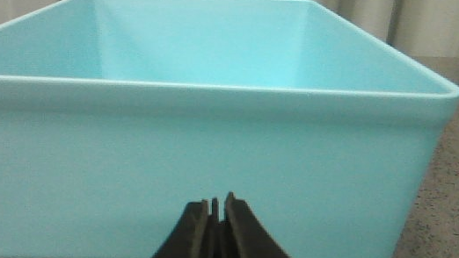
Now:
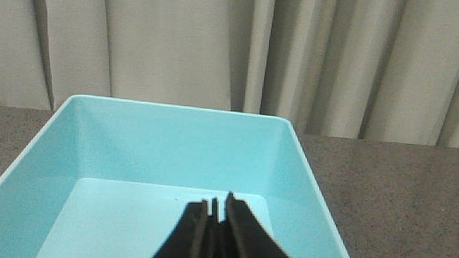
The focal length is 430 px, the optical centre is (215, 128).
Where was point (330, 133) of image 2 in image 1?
hidden
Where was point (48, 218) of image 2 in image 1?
hidden
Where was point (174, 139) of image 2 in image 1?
[194, 32]
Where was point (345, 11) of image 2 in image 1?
out of view
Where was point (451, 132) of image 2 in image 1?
out of view
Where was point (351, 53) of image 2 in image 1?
out of view
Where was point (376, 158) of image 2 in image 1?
hidden
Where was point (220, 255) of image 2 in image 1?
on the gripper
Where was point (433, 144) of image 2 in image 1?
out of view
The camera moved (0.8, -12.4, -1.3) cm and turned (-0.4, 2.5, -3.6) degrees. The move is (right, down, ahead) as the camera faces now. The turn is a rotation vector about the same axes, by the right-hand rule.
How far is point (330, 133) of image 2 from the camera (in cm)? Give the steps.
Same point in image 1: hidden, so can't triangulate
Depth by eye ≈ 73.5 cm
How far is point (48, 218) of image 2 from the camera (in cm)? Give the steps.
Same point in image 1: hidden, so can't triangulate
Depth by eye ≈ 40.9 cm
